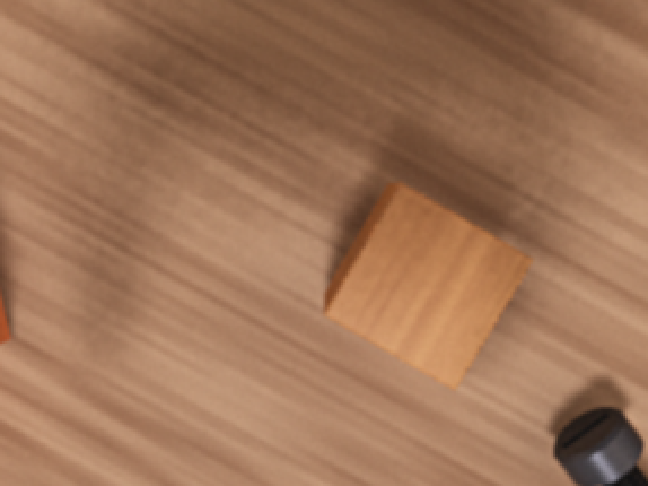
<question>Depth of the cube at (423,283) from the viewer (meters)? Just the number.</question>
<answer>0.148</answer>
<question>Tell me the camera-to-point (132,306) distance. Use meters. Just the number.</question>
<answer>0.179</answer>
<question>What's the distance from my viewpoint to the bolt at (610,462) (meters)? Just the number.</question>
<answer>0.162</answer>
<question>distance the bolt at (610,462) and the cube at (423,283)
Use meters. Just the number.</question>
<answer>0.061</answer>
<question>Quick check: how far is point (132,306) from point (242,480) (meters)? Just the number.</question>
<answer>0.051</answer>
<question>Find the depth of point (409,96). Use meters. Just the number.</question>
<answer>0.176</answer>
